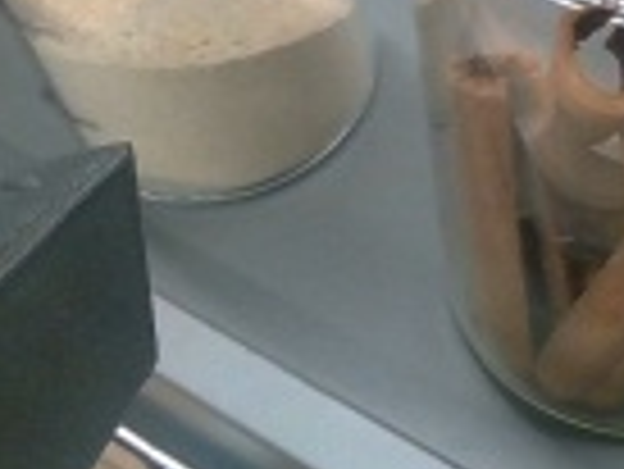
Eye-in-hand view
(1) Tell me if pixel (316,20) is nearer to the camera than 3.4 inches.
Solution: no
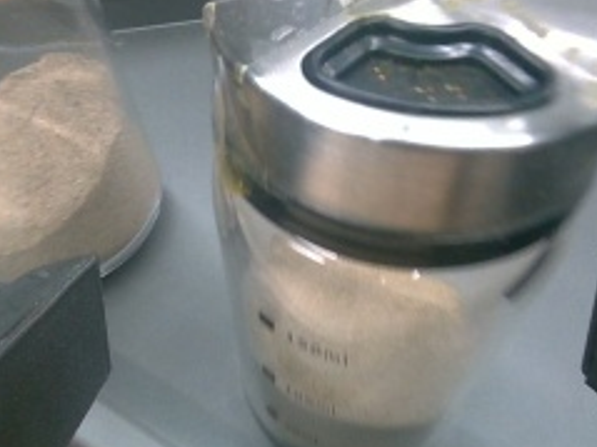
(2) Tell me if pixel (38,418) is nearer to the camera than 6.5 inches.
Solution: yes
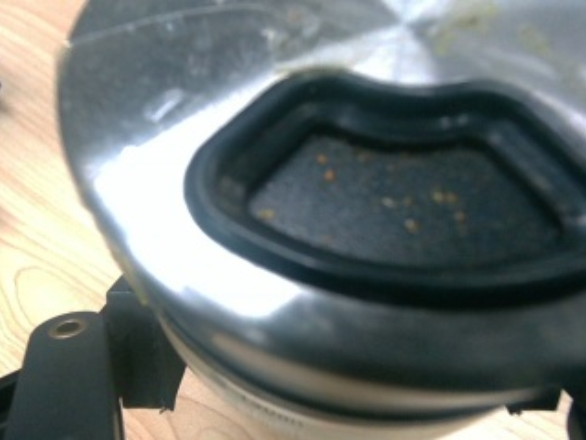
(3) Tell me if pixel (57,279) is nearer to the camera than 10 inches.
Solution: yes
